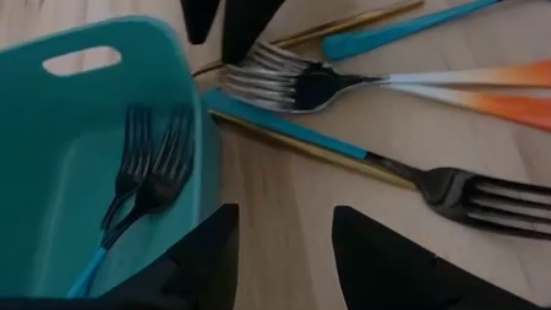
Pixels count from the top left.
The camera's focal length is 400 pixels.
[request] Estimate how far the point at <268, 152> lies from the point at <458, 157> in the physical scene. Give it in centimeters. Round it. Leave out the unit.
[reply] 10
[request] Estimate how far the point at <161, 259> lies from the point at <354, 167> in the physical scene. Give it in centimeters. Round it. Leave out the unit.
[reply] 15
[request] Estimate how far the point at <138, 195> lies from the point at <249, 140> in the physical scene. Give it in centimeters. Round it. Leave out the unit.
[reply] 7
[request] Is the point at <268, 152> nearer to the point the photo was taken from than the point at <161, 259>?
[reply] no
[request] The point at <458, 157> and the point at <249, 140>: which of them is farther from the lens?
[reply] point at <249, 140>
[request] If I'm looking through this camera, how far away is the point at <138, 195>? Give it in centimeters. Round it. Leave out the unit.
[reply] 23
[request] how far away is the point at <354, 167> from the camera in this shot
Give it in centimeters. Round it. Leave out the unit.
[reply] 21
[request] Depth estimate for the point at <375, 5>, please. Give it in centimeters. Round it. Leave out the unit.
[reply] 25
